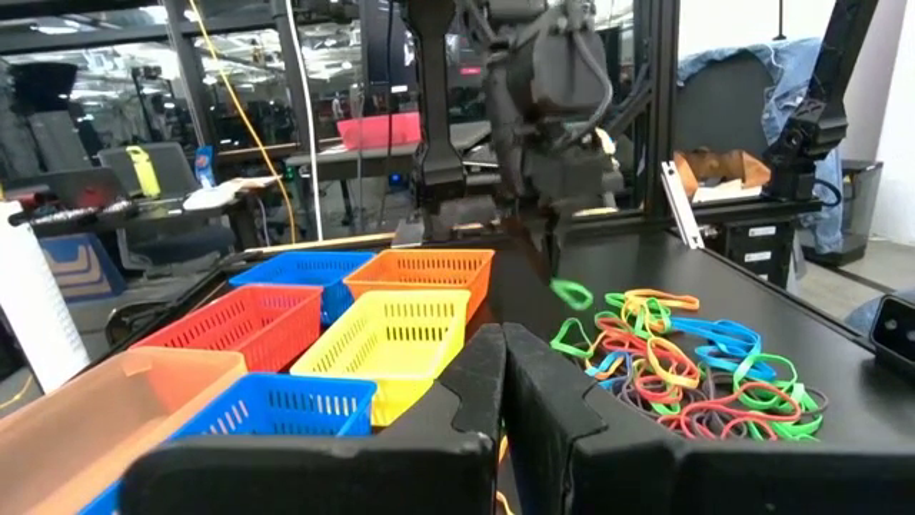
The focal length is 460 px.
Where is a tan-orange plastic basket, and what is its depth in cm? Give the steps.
Pixel: (452, 269)
Endpoints: (367, 263), (488, 286)
Span in the image = sqrt((488 - 367)^2 + (286 - 263)^2) = 123 px
Physical span ≈ 15.5 cm
Depth = focal length * physical span / span in the image = 460 * 15.5 / 123 = 58.0 cm
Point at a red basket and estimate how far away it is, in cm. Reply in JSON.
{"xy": [262, 336], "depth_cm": 41.7}
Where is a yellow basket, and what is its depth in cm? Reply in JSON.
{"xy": [392, 342], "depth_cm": 47.8}
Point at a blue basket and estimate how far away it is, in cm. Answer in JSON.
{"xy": [306, 269], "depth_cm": 65.1}
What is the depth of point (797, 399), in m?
0.328
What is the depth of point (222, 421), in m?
0.322
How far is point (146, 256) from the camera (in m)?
2.818
